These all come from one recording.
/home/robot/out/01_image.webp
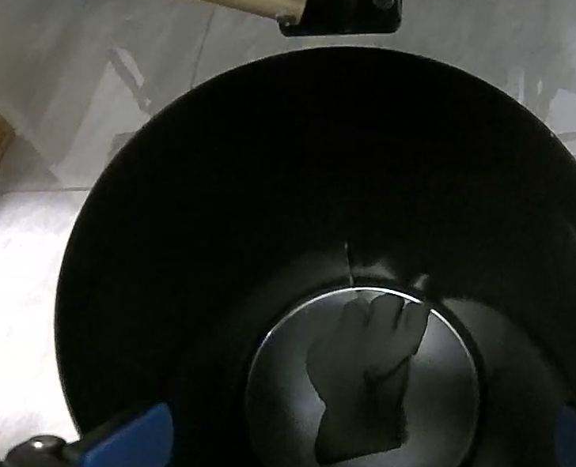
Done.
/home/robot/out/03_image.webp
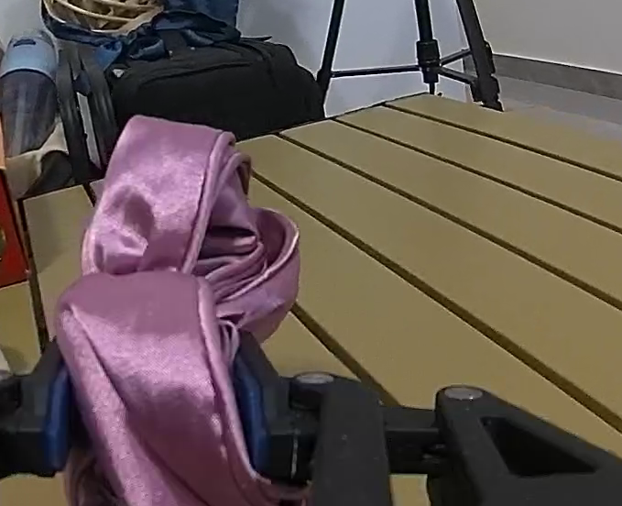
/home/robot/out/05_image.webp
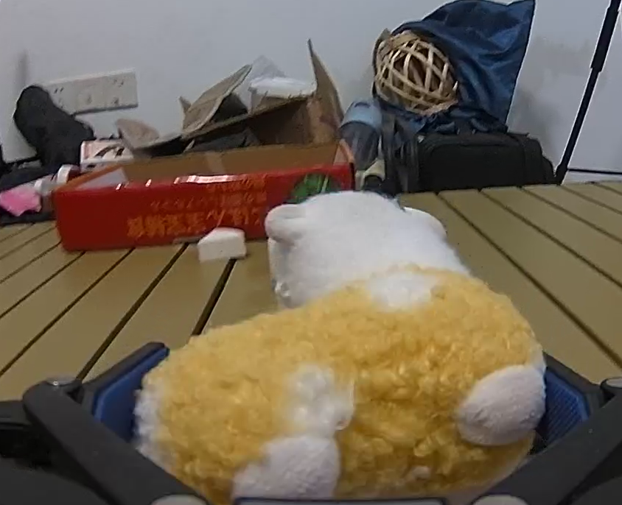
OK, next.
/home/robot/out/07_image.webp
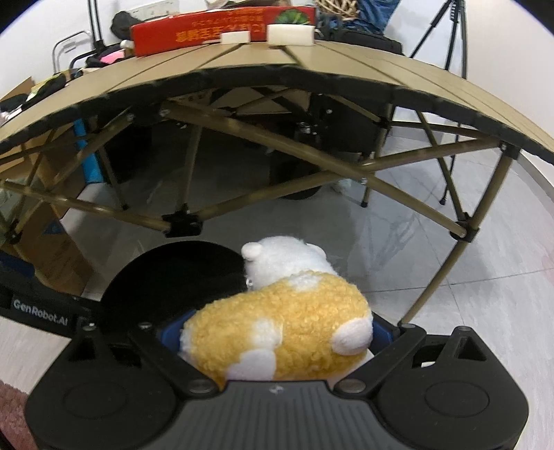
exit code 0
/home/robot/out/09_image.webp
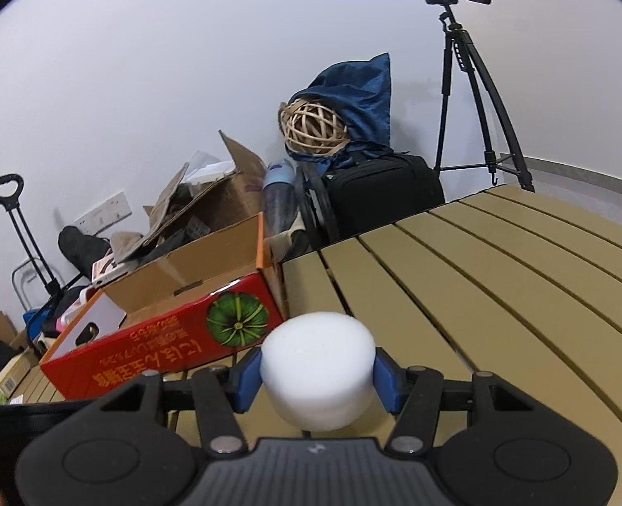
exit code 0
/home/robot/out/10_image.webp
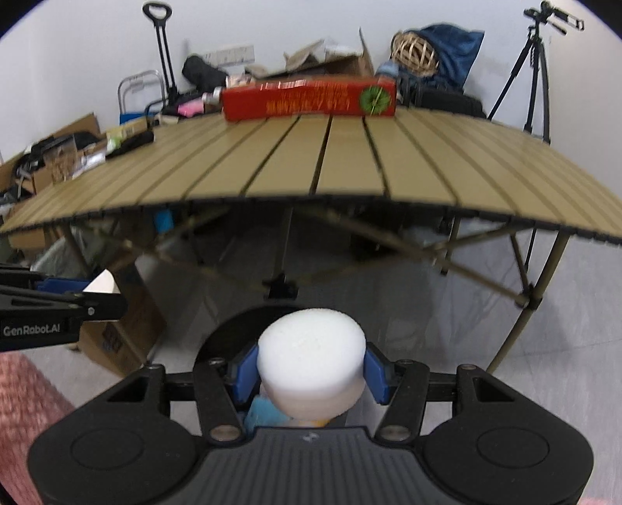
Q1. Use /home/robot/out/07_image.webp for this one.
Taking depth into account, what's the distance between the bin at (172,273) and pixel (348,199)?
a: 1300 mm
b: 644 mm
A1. b: 644 mm

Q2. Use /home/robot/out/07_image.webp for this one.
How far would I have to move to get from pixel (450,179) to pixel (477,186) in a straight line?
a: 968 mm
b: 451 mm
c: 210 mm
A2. a: 968 mm

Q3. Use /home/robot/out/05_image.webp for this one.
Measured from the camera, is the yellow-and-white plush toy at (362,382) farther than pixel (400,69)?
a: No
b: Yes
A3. a: No

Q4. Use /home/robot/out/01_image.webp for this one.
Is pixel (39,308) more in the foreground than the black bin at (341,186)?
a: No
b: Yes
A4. a: No

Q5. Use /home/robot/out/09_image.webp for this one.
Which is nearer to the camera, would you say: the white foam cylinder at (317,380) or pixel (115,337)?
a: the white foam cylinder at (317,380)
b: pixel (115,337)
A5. a: the white foam cylinder at (317,380)

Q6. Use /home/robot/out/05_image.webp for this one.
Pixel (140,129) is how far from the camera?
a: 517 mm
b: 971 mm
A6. b: 971 mm

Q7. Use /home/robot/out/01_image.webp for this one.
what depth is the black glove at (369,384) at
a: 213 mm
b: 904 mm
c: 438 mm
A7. c: 438 mm

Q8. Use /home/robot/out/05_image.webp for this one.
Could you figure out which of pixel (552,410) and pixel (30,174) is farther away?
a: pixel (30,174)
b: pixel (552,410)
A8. a: pixel (30,174)

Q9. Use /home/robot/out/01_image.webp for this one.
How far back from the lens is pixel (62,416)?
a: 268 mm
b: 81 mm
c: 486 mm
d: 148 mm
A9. c: 486 mm

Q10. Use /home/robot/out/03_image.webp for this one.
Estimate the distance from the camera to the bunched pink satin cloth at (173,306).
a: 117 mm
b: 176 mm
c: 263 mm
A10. a: 117 mm

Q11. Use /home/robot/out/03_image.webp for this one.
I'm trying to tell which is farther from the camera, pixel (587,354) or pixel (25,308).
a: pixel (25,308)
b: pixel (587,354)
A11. a: pixel (25,308)

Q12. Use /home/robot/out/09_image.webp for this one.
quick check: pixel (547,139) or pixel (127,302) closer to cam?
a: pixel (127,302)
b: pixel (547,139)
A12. a: pixel (127,302)

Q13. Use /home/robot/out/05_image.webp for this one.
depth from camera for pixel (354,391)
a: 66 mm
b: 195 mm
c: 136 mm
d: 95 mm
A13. d: 95 mm

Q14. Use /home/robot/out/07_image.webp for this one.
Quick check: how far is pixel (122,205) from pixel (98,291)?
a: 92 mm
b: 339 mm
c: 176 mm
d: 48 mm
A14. b: 339 mm

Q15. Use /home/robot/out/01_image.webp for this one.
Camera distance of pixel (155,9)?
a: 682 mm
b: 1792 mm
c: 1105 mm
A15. a: 682 mm

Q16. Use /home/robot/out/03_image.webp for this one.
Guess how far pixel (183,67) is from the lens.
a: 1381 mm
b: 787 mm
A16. b: 787 mm

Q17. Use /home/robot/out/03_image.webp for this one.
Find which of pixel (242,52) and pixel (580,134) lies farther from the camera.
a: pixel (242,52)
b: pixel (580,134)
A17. a: pixel (242,52)

